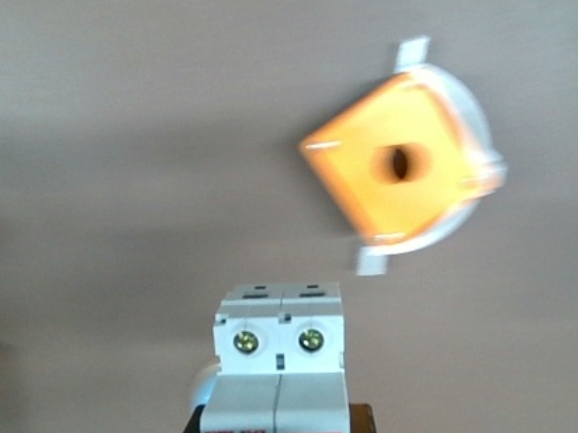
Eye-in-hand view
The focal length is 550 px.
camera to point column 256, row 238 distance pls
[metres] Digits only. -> 0.378
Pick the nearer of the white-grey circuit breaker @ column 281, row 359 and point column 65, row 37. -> white-grey circuit breaker @ column 281, row 359
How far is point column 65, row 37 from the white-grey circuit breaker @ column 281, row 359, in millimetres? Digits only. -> 295
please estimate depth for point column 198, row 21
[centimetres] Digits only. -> 35.0
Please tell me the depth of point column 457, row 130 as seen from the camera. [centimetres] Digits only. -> 29.2
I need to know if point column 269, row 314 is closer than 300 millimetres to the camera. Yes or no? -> Yes.
